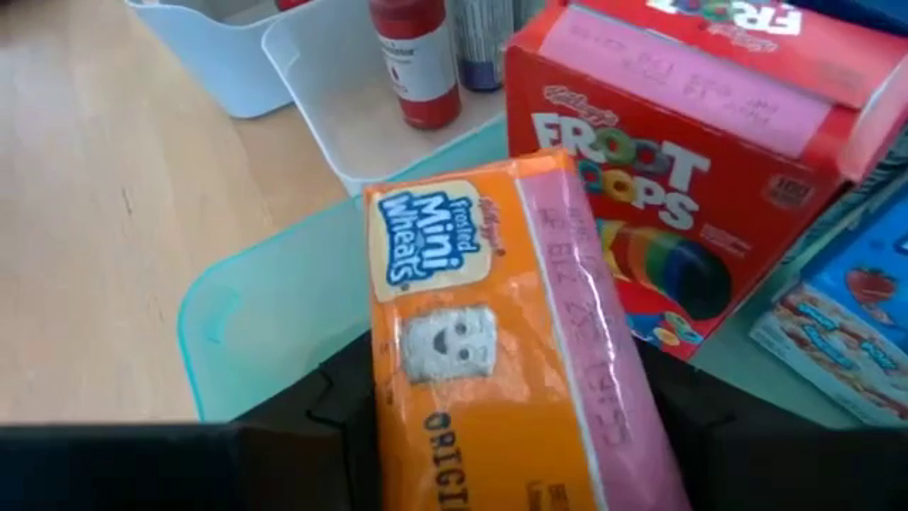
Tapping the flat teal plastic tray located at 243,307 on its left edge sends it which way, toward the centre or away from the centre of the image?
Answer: toward the centre
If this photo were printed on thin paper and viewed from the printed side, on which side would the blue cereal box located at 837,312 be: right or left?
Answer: right
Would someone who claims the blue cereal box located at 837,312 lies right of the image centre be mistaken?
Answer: no
